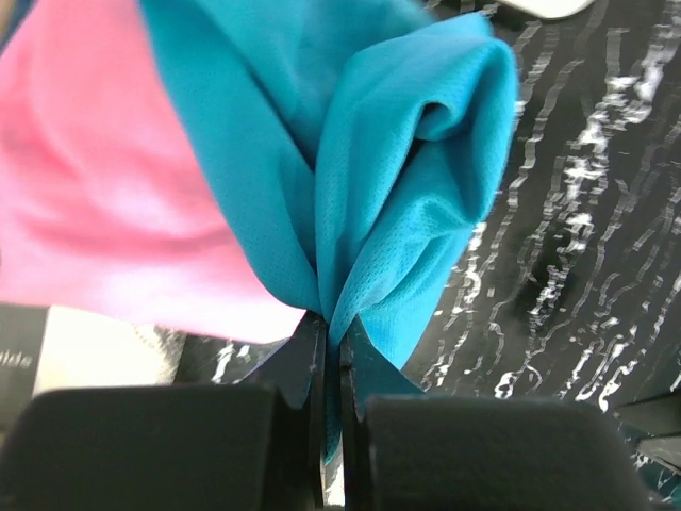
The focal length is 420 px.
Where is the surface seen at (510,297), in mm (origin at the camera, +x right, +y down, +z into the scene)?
(174, 40, 429)

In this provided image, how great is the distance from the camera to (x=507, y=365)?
46.5 cm

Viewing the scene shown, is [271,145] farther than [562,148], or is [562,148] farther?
[562,148]

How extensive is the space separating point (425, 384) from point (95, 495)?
44.2 centimetres

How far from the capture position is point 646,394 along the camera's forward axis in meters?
0.557

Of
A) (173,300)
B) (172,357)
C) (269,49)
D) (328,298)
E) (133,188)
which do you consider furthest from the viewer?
(172,357)

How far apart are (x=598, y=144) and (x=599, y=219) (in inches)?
3.13

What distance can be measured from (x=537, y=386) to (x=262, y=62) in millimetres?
474

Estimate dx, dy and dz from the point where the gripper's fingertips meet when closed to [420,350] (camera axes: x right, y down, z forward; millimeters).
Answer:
(82, 74, 274)

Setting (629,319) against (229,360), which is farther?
(629,319)

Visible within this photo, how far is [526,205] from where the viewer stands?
0.393 m

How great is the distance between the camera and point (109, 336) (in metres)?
0.309

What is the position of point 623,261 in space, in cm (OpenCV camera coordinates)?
(31.1, 0.2, 45.4)

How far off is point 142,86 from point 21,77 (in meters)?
0.051

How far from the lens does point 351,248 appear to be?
132mm

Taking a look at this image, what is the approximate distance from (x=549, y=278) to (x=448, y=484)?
0.457 m

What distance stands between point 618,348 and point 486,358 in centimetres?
19.2

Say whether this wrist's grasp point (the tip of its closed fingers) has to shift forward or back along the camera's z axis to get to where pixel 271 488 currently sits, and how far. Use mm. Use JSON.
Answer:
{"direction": "back", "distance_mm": 113}

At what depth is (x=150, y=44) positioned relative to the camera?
182mm

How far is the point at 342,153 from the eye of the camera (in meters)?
0.139

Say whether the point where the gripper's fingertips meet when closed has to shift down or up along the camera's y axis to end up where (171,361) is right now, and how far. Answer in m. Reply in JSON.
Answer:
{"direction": "down", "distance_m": 0.060}

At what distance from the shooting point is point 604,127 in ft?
1.261

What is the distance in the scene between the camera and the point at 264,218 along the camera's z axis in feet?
0.481

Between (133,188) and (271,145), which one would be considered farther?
(133,188)

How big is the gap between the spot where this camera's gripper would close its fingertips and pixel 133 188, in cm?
13.4

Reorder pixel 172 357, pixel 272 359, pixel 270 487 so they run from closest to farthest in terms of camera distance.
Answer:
pixel 270 487, pixel 272 359, pixel 172 357

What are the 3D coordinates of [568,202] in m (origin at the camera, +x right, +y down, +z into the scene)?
(0.223, -0.056, 0.405)
